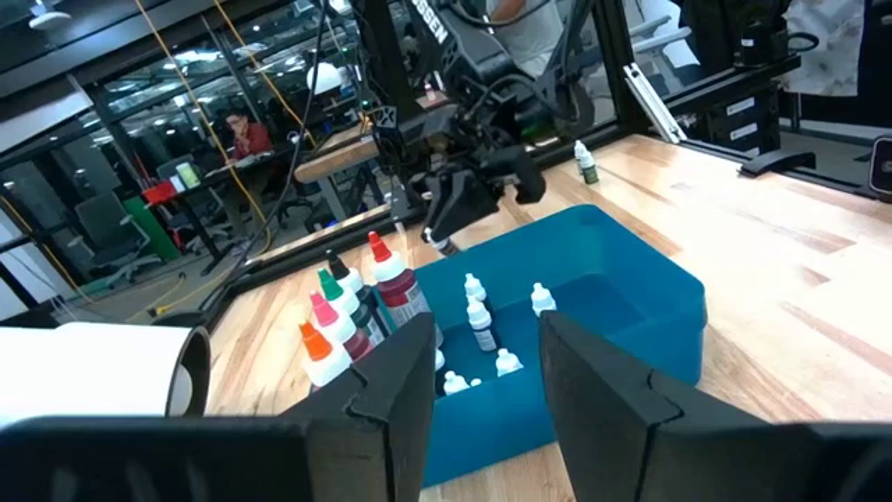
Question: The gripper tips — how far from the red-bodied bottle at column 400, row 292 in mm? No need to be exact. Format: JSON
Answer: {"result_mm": 280}

